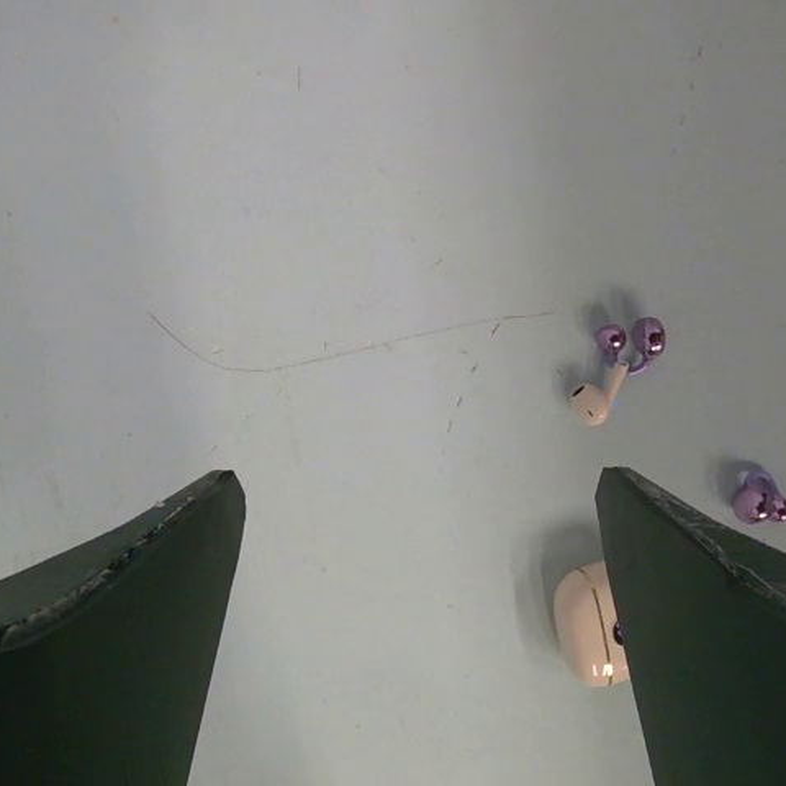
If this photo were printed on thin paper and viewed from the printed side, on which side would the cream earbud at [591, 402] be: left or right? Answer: Right
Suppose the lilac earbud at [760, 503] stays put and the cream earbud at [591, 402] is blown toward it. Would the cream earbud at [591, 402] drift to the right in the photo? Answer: Yes
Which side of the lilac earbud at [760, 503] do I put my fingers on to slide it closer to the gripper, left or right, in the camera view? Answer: Right
